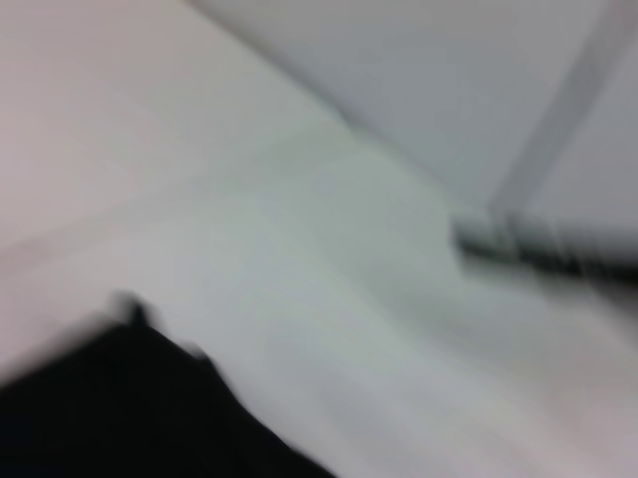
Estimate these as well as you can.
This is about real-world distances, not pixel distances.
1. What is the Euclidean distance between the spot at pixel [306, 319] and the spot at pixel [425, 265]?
About 16.6 centimetres apart.
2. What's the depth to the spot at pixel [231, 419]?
Somewhere near 35.2 centimetres.
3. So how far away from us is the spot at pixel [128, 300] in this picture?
Its depth is about 38.9 centimetres.
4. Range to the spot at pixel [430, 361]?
It's about 46.7 centimetres away.
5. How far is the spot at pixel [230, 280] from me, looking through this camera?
About 44.2 centimetres.
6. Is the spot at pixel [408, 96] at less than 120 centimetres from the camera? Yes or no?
Yes.
